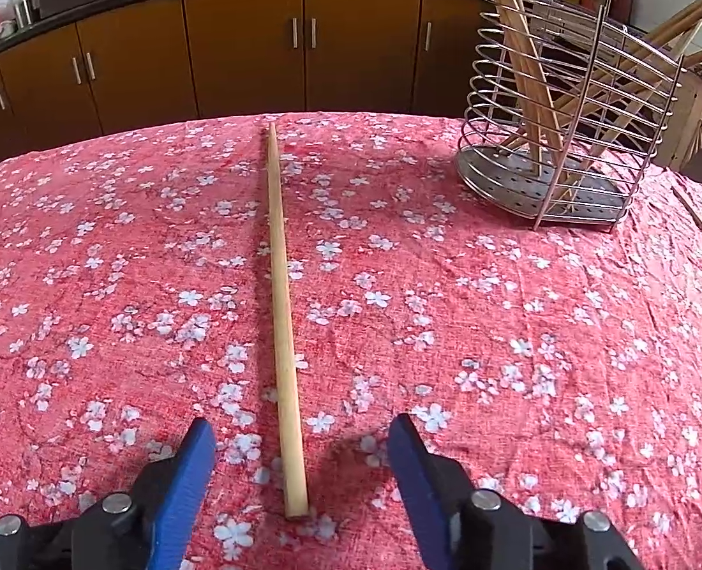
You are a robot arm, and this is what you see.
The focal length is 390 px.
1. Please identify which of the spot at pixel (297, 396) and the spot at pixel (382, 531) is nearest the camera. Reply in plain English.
Between the spot at pixel (297, 396) and the spot at pixel (382, 531), the one more in the foreground is the spot at pixel (382, 531).
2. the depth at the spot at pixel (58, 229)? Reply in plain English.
The spot at pixel (58, 229) lies at roughly 0.189m from the camera.
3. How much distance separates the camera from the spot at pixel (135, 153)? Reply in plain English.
The camera sees the spot at pixel (135, 153) at a depth of 0.253m.
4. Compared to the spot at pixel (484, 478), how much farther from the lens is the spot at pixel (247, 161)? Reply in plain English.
Seen from the camera, the spot at pixel (247, 161) lies further off than the spot at pixel (484, 478) by about 0.128m.
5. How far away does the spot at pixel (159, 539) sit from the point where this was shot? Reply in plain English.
The spot at pixel (159, 539) appears at a camera distance of 0.059m.
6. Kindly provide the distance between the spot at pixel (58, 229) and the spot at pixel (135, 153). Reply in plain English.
The spot at pixel (58, 229) and the spot at pixel (135, 153) are 0.093m apart.
